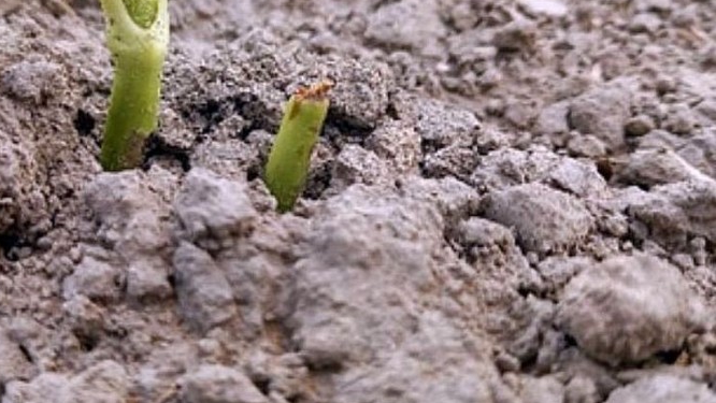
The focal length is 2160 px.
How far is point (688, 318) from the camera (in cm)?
24.5
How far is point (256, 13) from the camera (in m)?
0.334
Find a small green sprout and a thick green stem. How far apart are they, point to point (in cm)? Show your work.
Small green sprout: pixel (296, 143), depth ≈ 26.0 cm
Thick green stem: pixel (132, 106), depth ≈ 26.9 cm
Offset across the image ≈ 2.1 cm
Depth offset = 26.9 - 26.0 = 0.9 cm
Straight-line distance = √(offset across the image² + depth offset²) = √(2.1² + 0.9²) = 2.3 cm
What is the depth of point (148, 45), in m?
0.264
